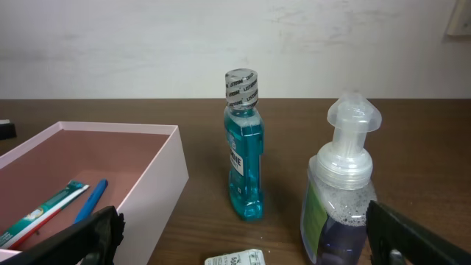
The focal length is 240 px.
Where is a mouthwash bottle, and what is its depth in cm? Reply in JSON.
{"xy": [243, 118], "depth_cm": 23.1}
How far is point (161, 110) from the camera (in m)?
0.602
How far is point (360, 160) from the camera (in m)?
0.175
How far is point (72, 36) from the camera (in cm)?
61.1
